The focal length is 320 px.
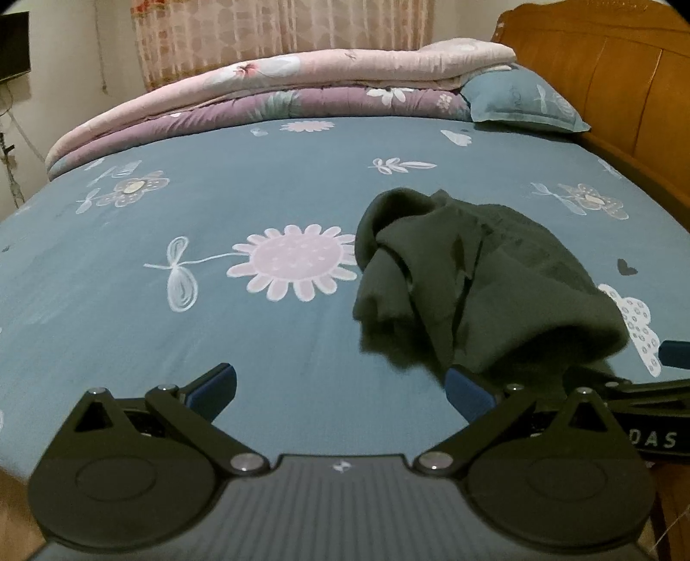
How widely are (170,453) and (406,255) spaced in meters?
0.188

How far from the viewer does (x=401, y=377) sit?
0.228 metres

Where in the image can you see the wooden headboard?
(625, 86)

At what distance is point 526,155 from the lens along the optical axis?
0.632 m

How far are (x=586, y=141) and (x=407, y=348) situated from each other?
3.423 ft

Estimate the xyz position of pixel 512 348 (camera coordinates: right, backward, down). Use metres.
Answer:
(0.107, -0.179, 0.035)

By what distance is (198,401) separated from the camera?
0.101 meters

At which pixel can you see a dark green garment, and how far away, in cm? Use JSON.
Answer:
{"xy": [482, 281], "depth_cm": 22.5}

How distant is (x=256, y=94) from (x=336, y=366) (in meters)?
0.953

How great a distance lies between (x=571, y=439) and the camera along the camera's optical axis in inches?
2.19

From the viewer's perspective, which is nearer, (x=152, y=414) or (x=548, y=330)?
(x=152, y=414)

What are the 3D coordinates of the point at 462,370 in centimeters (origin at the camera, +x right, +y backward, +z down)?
(5.1, -12.6, 3.3)

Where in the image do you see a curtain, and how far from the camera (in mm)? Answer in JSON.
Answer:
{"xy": [280, 30], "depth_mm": 1742}

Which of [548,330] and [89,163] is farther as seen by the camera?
[89,163]

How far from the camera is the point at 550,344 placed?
0.179m

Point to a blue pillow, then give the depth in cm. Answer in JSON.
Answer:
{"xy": [522, 103], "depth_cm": 72.7}

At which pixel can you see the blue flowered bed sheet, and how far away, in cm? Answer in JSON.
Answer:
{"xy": [215, 345], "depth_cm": 25.5}

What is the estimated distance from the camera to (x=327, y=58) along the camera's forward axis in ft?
2.599

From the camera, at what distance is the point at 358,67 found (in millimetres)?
806

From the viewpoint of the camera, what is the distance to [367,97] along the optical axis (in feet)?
2.801

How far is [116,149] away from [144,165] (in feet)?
1.418

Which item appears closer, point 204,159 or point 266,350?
point 266,350
